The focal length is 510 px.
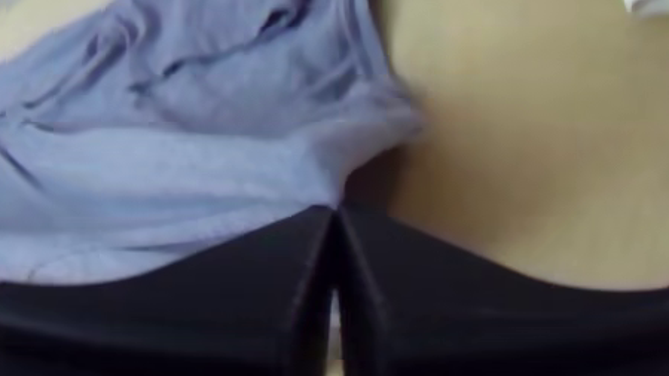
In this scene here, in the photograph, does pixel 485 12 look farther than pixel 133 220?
No

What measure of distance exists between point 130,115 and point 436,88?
22.6cm

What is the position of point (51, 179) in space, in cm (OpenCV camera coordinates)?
(-23.9, 0.2, 38.8)

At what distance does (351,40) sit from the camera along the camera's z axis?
28.2 cm

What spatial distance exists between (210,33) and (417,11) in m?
0.145

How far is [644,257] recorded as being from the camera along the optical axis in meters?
0.192

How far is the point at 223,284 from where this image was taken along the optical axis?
58 mm

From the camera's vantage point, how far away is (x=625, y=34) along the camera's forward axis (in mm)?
212

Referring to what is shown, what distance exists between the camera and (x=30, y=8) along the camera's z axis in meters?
0.535

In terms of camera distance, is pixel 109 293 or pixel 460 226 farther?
pixel 460 226

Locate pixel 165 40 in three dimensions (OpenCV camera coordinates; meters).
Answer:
(-0.126, -0.105, 0.352)

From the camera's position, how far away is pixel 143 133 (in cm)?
32.7

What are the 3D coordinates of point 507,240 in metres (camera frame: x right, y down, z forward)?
(0.078, 0.026, 0.224)

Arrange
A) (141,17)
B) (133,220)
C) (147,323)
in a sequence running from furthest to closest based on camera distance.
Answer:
(141,17)
(133,220)
(147,323)

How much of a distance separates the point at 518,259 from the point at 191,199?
190mm

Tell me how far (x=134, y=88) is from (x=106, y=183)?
7.5 centimetres

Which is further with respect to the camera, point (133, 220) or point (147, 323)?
point (133, 220)

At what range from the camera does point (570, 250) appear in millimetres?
209

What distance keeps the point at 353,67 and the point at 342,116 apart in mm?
38

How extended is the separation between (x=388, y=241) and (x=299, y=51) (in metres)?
0.233

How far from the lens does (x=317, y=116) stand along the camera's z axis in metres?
0.272

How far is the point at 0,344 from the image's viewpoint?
41 mm

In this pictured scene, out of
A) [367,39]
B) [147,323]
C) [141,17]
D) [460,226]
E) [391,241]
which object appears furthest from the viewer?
[141,17]
